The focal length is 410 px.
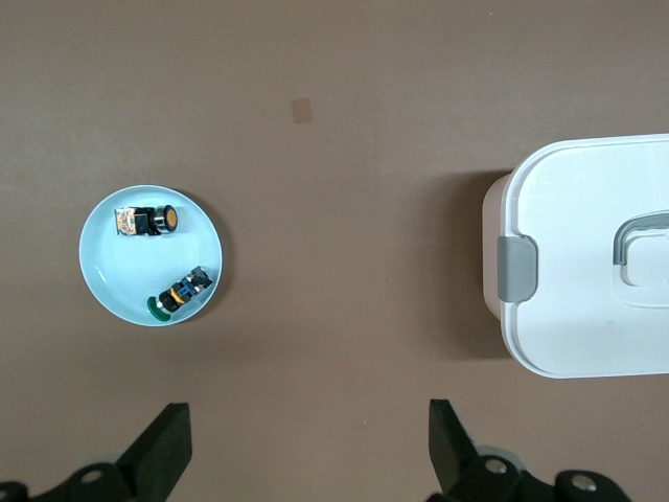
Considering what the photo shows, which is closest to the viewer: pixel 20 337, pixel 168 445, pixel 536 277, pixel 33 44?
pixel 168 445

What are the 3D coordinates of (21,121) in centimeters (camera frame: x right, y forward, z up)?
(-40.7, 51.7, 17.2)

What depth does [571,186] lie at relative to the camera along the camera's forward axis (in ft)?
1.24

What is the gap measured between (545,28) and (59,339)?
0.76 meters

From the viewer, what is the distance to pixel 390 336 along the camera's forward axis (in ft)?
1.84

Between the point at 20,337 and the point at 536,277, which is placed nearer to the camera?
the point at 536,277

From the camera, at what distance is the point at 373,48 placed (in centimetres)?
50.7

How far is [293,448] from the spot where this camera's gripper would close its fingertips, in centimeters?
47.3

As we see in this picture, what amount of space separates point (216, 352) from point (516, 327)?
1.269 feet

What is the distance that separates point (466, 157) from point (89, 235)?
1.646 ft

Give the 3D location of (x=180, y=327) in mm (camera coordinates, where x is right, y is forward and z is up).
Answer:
(-217, 556, -99)

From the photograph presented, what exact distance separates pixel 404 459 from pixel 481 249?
0.32 meters

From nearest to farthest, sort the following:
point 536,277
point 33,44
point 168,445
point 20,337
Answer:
point 168,445 → point 536,277 → point 33,44 → point 20,337

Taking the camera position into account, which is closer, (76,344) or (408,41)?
(408,41)

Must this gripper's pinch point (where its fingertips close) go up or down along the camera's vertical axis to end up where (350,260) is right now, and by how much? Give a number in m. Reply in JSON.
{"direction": "up", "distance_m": 0.055}

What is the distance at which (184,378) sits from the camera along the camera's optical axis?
566 mm

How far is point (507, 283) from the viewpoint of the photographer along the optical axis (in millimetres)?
389

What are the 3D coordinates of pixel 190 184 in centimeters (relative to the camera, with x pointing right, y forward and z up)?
(-19.3, 53.0, 9.3)

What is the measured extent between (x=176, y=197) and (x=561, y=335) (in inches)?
18.65

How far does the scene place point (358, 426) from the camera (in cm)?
57.8

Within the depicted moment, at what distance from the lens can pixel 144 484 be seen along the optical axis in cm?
11.5

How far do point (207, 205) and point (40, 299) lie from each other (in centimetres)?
26.7

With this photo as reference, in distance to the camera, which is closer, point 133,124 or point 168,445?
point 168,445

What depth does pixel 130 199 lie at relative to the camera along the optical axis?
52.3 centimetres

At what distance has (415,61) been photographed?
0.51 m

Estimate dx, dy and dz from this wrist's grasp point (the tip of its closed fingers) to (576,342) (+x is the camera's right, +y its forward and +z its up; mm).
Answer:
(247, 233, -24)

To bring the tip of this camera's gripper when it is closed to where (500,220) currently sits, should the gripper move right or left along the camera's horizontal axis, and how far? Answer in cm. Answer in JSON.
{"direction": "right", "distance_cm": 16.9}
